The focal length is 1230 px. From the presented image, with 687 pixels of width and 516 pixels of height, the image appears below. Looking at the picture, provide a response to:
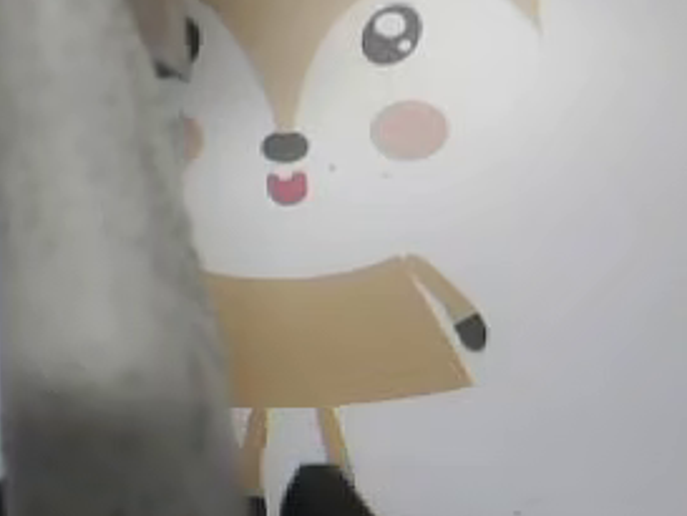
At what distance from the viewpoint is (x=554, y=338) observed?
0.223 metres

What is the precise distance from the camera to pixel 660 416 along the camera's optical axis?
22.4 centimetres

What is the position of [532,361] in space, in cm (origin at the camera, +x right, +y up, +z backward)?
(3.3, -1.8, -22.3)

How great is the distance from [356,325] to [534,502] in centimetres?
4.4

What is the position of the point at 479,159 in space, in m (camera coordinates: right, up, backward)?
(0.023, 0.017, -0.223)

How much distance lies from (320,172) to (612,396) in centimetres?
6.4

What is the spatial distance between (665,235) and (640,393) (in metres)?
0.028

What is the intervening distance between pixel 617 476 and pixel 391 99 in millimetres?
77

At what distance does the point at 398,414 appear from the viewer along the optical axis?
0.726 ft

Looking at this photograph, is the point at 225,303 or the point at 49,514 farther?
the point at 225,303

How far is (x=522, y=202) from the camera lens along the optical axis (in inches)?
8.79

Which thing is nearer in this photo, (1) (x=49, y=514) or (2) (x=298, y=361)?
(1) (x=49, y=514)

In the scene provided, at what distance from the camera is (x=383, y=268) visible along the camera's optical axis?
0.727 feet

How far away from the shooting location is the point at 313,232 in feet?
0.726

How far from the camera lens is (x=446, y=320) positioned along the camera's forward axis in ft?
0.729

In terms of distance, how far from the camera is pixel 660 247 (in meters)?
0.224
